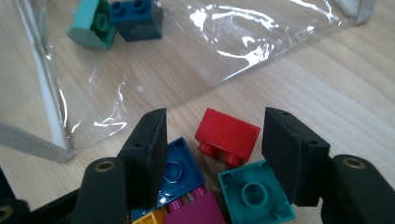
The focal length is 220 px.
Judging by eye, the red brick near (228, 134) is 118 mm from the camera.
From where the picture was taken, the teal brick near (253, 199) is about 120 mm away.
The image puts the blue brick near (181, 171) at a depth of 134 mm.
